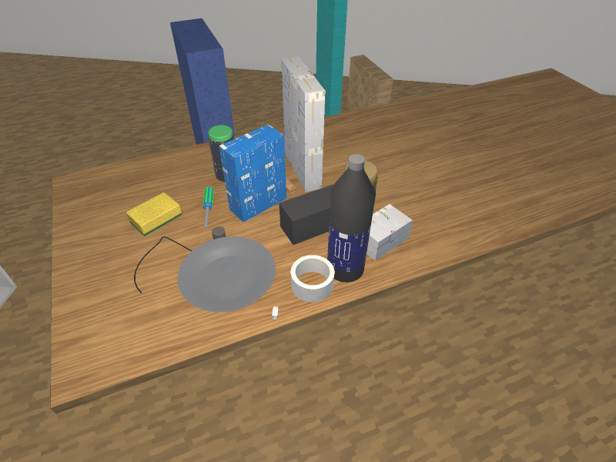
the plate at pixel (226, 274) depth from viewpoint (meters):
0.979
additional distance the box at pixel (254, 172) beyond the bottle at pixel (350, 221) (meters):
0.198
the spot at (326, 142) observed depth (meters):
1.370
deeper of the spot at (195, 155) and the screwdriver at pixel (208, 202):
spot at (195, 155)
range to the spot at (257, 363) (meters):
1.760
farther of the spot at (546, 449) and the spot at (224, 267):
spot at (546, 449)
